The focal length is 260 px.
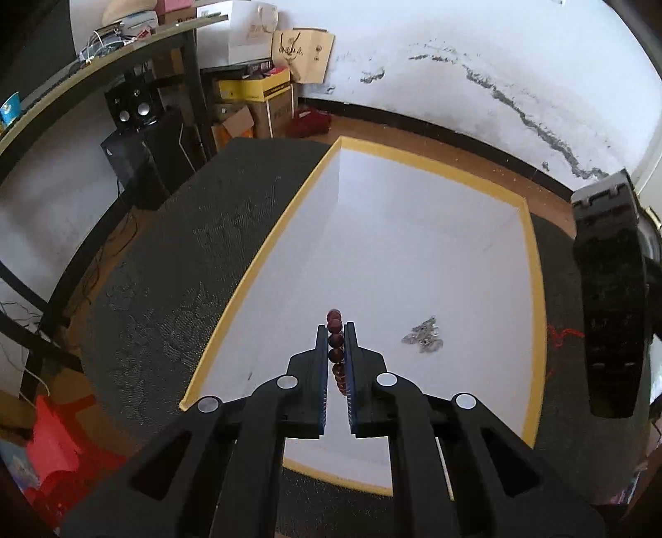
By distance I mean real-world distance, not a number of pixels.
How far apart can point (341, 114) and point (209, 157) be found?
966 millimetres

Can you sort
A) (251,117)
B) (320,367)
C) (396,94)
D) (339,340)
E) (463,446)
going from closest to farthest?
(463,446) → (320,367) → (339,340) → (251,117) → (396,94)

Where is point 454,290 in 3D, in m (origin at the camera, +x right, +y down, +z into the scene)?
(0.150, 0.027, 0.283)

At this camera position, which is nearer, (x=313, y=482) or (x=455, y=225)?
(x=313, y=482)

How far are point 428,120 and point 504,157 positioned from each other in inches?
20.92

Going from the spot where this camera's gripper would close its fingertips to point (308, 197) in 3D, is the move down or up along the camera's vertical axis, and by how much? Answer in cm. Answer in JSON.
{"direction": "up", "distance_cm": 10.1}

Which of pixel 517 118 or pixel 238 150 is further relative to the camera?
pixel 517 118

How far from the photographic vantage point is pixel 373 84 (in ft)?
3.868

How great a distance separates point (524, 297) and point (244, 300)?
0.251 meters

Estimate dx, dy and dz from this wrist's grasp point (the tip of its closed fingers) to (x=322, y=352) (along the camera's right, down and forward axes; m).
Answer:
(-0.004, -0.001, -0.033)

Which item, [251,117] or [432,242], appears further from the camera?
[251,117]

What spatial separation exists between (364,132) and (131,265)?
54.14 inches

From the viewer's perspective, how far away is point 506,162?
1214 mm

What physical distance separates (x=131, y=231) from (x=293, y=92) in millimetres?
1085

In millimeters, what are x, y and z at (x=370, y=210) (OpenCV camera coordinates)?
(53, -79, 342)

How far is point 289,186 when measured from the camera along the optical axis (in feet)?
1.226

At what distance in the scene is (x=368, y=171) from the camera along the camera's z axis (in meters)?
0.292

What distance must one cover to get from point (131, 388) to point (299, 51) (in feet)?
4.961

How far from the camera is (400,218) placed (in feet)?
1.102

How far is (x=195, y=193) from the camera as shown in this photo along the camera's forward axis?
1.194 ft

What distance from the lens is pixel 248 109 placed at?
3.245ft

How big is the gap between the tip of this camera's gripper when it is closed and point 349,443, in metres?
0.144

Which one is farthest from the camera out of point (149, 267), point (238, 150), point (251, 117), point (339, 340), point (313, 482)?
point (251, 117)

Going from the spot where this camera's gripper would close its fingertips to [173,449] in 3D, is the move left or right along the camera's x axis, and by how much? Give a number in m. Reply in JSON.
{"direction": "left", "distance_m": 0.042}

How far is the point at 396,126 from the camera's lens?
4.418 feet

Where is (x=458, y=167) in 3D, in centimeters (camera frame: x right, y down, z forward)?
(69.4, -54.8, 118.8)

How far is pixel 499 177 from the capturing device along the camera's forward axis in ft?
3.875
